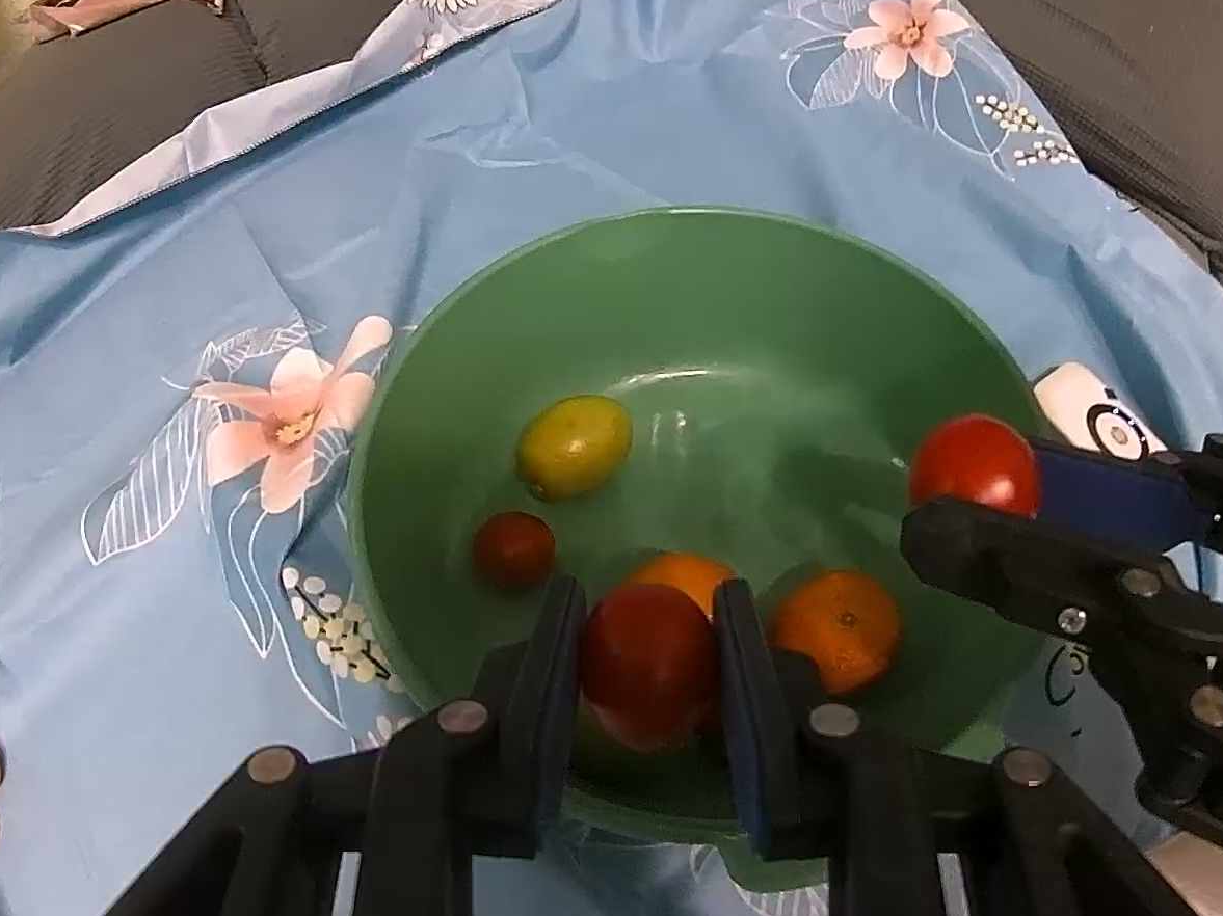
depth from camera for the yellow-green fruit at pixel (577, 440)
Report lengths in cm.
Approximately 23cm.
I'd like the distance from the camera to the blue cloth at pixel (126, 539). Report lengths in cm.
It's roughly 21cm from the lens.
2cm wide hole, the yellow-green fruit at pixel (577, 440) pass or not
no
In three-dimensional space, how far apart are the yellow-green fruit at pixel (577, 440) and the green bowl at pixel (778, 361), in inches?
I'd say 4in.
